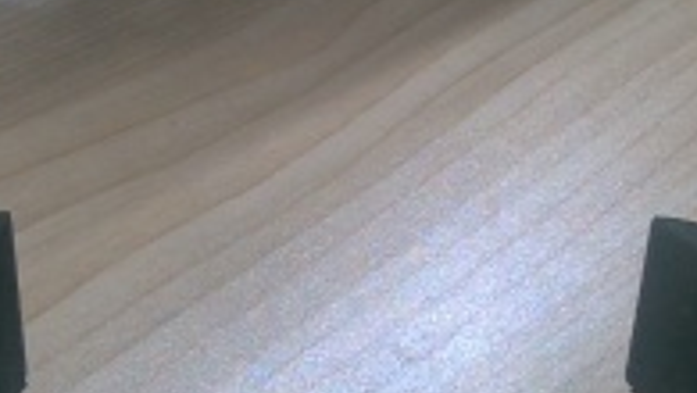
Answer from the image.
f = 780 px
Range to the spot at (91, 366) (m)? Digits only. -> 0.13
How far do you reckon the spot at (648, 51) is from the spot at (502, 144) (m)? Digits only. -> 0.05
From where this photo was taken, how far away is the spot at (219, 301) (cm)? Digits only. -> 14
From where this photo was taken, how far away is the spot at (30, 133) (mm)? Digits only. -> 162
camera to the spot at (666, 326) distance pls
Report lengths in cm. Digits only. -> 10
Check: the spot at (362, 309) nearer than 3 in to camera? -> nope
